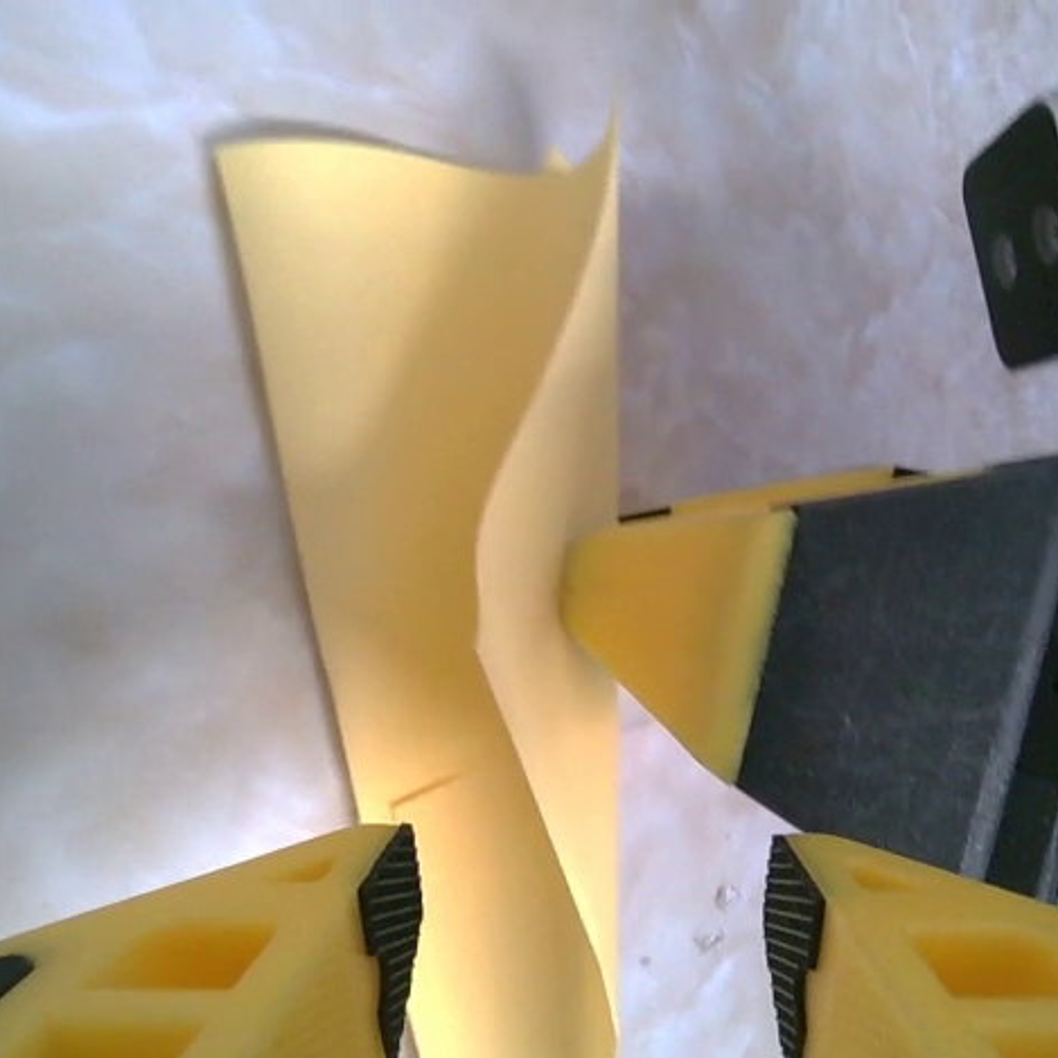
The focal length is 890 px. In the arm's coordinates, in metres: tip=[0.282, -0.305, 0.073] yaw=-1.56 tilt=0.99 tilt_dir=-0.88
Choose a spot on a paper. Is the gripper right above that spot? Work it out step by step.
Paper: at (422, 452)
Going straight down, the gripper lands at: (296, 804)
Error right in the picture ~ 0.019 m
Error up in the picture ~ 0.056 m
Picture right, in the arm's axes = (cos(yaw), sin(yaw)) = (cos(-1.56), sin(-1.56)) = (0.011, -1.000)
Picture up, in the arm's axes = (-sin(yaw), cos(yaw)) = (1.000, 0.011)
Move = error right * picture right + error up * picture up = 0.019 * (0.011, -1.000) + 0.056 * (1.000, 0.011) = (0.056, -0.018) m
New position = tip + move = (0.282, -0.305) + (0.056, -0.018) = (0.338, -0.323) m
Length of the move = sqrt(0.056**2 + (-0.018)**2) = 0.059 m
Lined up (within 0.02 m)? 0.059 >= 0.02, so no
